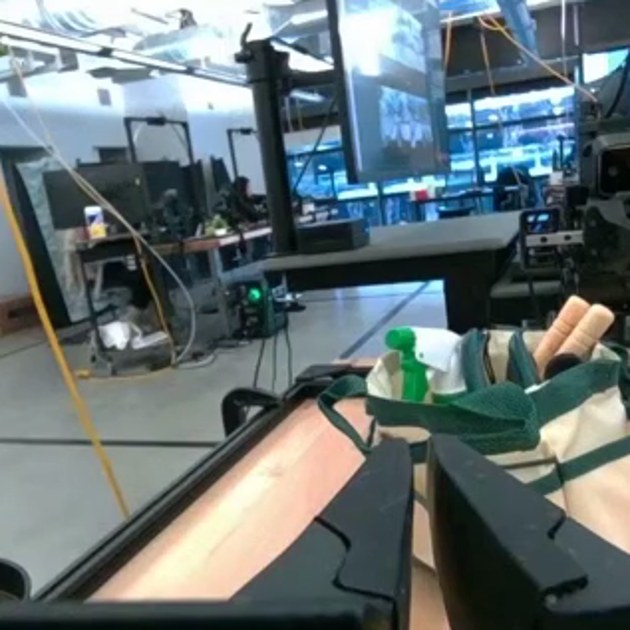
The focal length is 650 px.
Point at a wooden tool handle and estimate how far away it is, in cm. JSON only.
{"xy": [595, 322], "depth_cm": 42.6}
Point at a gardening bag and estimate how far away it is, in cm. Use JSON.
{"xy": [565, 430], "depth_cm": 32.3}
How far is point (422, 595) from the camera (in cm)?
40.6
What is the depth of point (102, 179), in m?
4.602
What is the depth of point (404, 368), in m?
0.374
